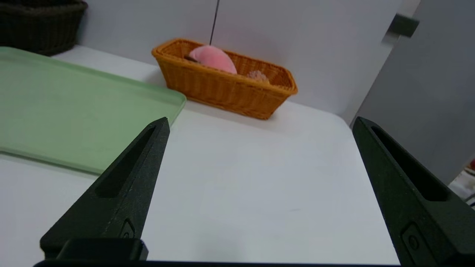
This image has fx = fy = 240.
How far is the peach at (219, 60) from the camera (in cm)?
52.2
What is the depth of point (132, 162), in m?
0.089
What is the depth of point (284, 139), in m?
0.462
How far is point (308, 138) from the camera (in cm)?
49.2
